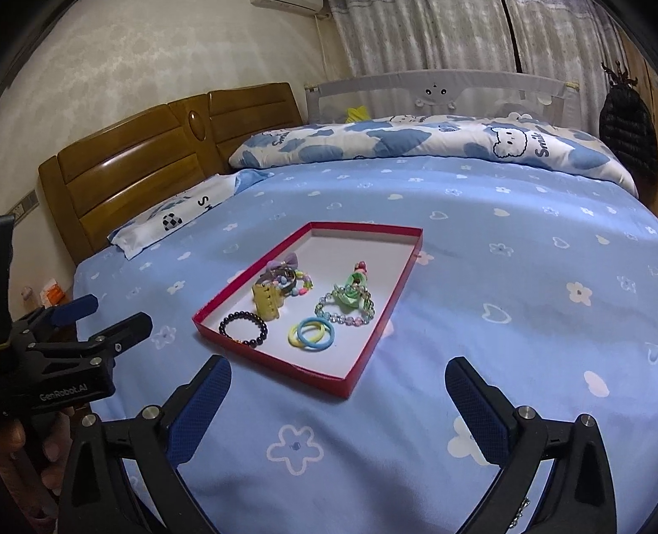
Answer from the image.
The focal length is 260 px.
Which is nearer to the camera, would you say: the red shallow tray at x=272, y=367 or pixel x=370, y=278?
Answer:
red shallow tray at x=272, y=367
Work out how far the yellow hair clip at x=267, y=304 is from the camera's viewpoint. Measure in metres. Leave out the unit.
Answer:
0.30
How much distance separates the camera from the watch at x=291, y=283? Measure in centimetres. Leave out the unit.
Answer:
34
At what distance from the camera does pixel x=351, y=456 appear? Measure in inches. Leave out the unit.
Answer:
6
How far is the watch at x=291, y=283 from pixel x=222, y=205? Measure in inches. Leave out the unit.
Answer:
27
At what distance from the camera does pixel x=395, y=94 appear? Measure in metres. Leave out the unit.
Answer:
1.37
